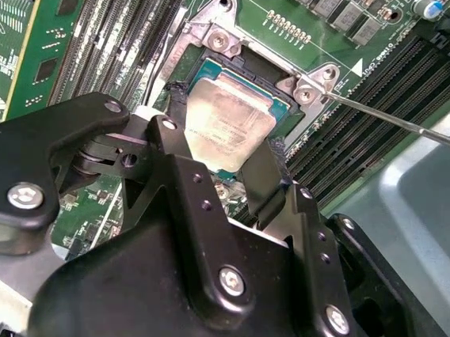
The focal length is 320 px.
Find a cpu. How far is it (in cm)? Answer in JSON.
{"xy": [229, 125], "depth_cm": 14.7}
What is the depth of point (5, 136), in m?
0.071
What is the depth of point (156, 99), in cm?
15.0
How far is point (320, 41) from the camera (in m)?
0.133
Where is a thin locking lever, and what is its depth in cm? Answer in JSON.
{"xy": [388, 118], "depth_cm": 10.8}
